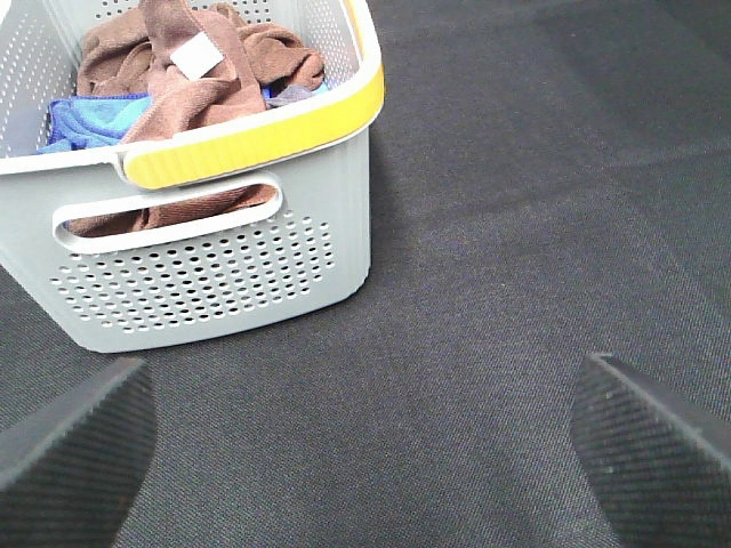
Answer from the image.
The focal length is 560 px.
distance from camera to the spot at pixel 351,251?
a) 59 cm b) 39 cm
b) 39 cm

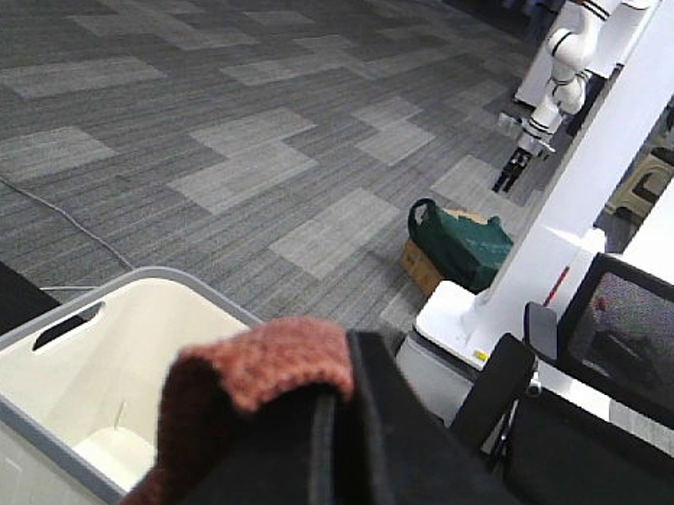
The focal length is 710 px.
distance from camera to the spot at pixel 369,227?
a) 148 cm b) 449 cm c) 215 cm d) 310 cm
d) 310 cm

